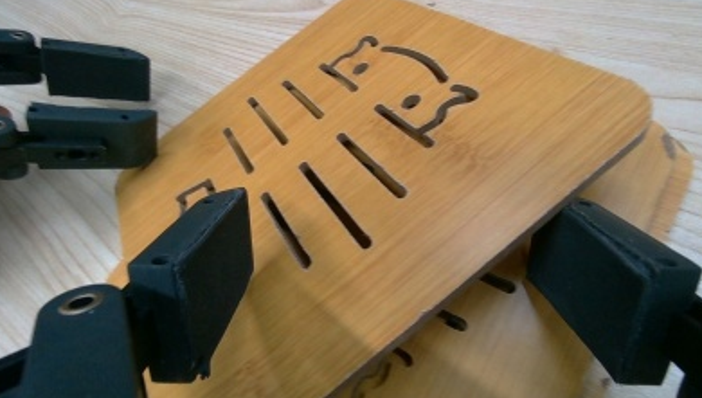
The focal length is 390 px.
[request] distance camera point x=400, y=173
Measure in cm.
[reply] 9.3 centimeters
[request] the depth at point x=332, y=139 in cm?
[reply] 12.4 centimeters
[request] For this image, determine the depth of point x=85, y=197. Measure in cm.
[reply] 17.5 centimeters
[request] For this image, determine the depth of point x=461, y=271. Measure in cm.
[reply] 7.5 centimeters
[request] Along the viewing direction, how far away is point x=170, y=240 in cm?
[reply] 7.0 centimeters
